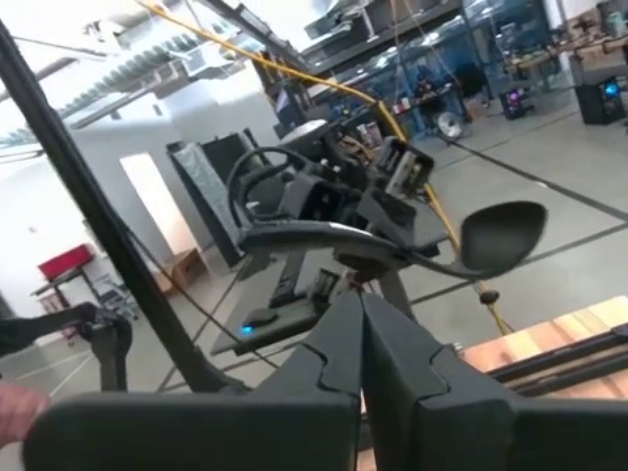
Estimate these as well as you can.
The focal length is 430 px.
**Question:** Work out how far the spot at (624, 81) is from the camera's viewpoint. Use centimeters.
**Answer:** Approx. 436.8 cm.

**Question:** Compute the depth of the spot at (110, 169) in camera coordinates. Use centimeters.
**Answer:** Approx. 553.4 cm.

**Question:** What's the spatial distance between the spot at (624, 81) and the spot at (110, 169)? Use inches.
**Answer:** Approx. 239.8 in.

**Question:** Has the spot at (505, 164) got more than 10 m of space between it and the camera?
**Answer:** No.

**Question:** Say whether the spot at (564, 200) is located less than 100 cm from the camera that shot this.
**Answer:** No.

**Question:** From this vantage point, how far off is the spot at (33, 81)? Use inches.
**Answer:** Approx. 24.8 in.

